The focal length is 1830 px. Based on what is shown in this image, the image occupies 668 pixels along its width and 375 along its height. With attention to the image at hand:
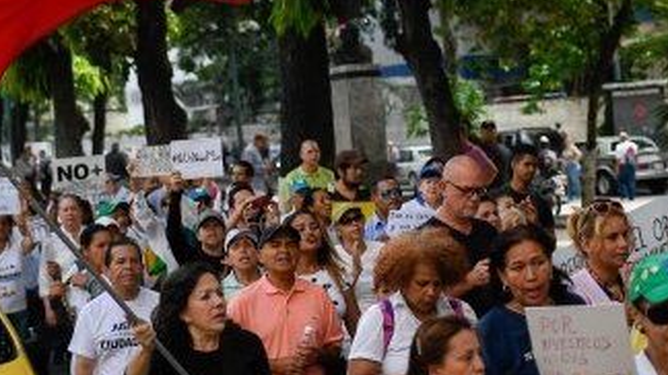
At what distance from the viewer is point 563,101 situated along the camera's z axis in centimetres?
5524

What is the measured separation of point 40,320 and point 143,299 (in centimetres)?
428

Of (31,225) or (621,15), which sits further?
(621,15)

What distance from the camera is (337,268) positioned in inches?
385

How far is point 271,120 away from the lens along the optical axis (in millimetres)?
78624

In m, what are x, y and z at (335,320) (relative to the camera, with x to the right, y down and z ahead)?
(0.01, 0.61, 8.39)

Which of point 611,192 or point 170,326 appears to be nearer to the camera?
point 170,326

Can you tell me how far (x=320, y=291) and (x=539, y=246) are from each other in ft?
6.27

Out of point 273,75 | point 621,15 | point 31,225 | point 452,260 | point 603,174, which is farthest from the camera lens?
point 273,75

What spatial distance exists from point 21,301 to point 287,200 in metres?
2.42

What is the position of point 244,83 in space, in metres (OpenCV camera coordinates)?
(-3.47, -4.03, 70.98)

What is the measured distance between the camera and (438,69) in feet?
48.2

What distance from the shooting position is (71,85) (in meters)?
27.7

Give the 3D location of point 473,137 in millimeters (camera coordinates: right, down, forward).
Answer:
(1488, -540, 19567)

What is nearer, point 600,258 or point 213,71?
point 600,258

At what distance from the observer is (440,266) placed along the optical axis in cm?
705

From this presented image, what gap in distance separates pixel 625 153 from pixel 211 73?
101 ft

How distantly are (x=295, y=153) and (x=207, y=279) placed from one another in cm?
1364

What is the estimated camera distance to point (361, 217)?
11722 mm

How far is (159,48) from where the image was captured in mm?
22202

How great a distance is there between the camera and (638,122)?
52640 millimetres

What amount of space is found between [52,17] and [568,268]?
2.45 metres

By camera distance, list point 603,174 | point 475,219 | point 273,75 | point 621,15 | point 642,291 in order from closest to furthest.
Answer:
point 642,291
point 475,219
point 621,15
point 603,174
point 273,75
